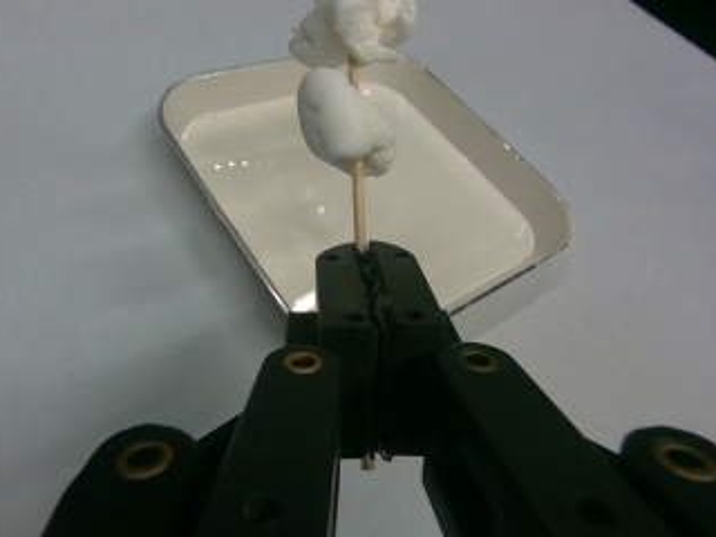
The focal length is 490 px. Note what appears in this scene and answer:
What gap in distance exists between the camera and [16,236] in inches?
6.46

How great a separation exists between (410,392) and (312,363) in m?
0.018

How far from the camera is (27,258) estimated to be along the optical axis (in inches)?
6.33

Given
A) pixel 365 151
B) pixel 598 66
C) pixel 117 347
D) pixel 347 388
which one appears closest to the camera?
pixel 347 388

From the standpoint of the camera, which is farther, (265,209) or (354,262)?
(265,209)

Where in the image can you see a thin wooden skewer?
(356, 202)

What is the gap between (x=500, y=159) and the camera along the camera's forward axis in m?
0.249

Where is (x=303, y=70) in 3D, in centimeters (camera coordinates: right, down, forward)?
(-2.8, -10.1, 24.7)

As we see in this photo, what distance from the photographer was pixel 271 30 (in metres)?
0.285

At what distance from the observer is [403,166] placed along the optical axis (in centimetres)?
24.4

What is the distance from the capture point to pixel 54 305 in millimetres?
154

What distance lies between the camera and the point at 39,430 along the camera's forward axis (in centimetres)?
13.2

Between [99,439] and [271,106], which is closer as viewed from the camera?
[99,439]

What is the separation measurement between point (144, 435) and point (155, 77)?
0.731 feet

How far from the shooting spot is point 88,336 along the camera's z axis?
15.2 cm

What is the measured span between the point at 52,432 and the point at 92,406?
13 mm

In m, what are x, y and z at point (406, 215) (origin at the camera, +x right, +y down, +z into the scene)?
(0.021, -0.024, 0.225)

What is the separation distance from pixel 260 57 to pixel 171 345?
0.591ft
